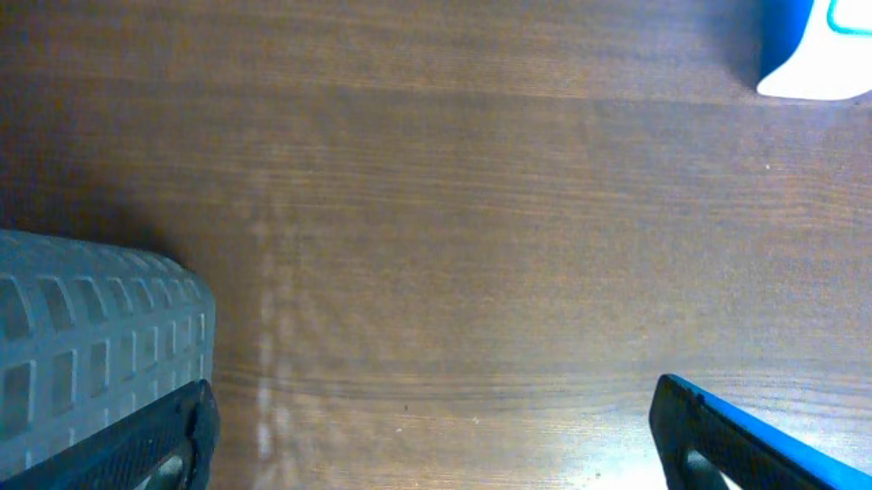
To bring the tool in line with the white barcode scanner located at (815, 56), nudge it right.
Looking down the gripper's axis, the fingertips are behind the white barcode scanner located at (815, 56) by 0.293 m.
